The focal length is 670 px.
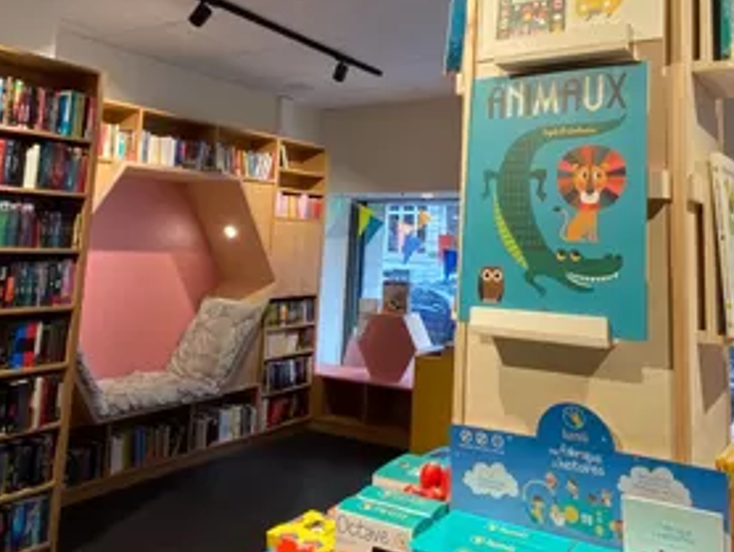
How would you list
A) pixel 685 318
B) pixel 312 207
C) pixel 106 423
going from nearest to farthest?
pixel 685 318 < pixel 106 423 < pixel 312 207

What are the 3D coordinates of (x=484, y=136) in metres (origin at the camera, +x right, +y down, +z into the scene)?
(0.23, -0.27, 1.23)

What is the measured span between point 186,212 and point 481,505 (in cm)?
468

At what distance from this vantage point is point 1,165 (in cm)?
349

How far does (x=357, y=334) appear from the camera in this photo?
20.3 feet

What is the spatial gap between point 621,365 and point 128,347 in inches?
184

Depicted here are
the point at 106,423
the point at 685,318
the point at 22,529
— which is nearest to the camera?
the point at 685,318

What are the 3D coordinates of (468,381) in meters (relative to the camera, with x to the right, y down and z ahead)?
(0.21, 0.20, 1.34)

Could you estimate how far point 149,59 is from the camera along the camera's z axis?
198 inches

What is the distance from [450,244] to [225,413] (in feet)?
7.75

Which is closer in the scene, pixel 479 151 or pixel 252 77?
pixel 479 151

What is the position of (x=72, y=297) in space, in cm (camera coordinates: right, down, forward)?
(-148, 6, 381)

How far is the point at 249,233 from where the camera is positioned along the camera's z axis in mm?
5428

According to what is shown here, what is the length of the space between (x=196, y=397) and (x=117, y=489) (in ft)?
2.26

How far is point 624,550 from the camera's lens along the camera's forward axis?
3.72ft

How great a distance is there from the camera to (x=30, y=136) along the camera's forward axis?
3.61 m

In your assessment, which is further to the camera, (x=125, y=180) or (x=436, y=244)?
(x=436, y=244)

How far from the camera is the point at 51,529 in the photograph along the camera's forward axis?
3833mm

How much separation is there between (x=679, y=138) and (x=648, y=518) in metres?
0.63

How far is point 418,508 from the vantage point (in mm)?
1353

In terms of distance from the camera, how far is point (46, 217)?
3.71 m

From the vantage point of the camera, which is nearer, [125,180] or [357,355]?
[125,180]

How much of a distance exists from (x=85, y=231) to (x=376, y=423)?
304 cm
